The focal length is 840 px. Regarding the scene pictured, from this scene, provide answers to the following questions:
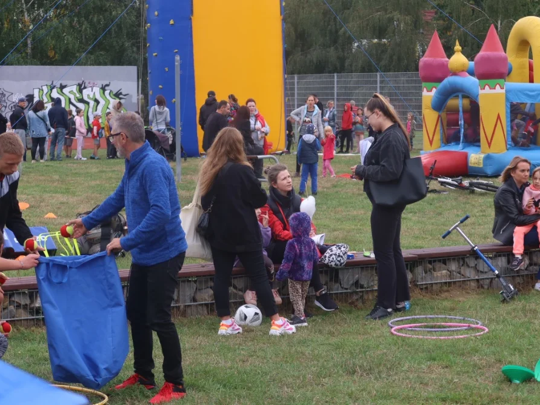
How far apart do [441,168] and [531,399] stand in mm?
12770

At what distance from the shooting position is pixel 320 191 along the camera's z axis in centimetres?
1549

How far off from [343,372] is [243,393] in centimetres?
78

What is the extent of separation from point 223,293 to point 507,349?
2227 mm

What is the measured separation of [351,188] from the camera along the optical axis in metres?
16.0

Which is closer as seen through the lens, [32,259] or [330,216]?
[32,259]

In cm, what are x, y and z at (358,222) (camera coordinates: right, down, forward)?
(128, 28, 1210)

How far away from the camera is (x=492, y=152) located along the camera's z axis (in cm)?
1692

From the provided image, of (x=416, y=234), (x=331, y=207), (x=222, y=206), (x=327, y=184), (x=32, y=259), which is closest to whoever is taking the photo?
(x=32, y=259)

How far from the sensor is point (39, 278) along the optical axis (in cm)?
505

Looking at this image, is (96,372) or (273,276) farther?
(273,276)

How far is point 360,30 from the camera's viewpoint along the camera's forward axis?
130 feet

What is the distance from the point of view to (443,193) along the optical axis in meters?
15.0

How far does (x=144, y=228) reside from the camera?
16.2 ft

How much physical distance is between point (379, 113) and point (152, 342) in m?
2.82

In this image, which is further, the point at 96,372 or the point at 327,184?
the point at 327,184

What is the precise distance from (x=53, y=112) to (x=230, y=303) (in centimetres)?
1658

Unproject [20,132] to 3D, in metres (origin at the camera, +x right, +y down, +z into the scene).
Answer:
(-6.40, -1.80, 21.87)

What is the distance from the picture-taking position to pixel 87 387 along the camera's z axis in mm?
5206

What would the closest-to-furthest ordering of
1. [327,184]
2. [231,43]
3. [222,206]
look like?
[222,206], [327,184], [231,43]

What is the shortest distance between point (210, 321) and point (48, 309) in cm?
231

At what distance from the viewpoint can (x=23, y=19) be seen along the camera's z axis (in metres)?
42.5

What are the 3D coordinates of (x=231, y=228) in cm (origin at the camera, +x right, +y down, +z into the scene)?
(-30, 20, 647)
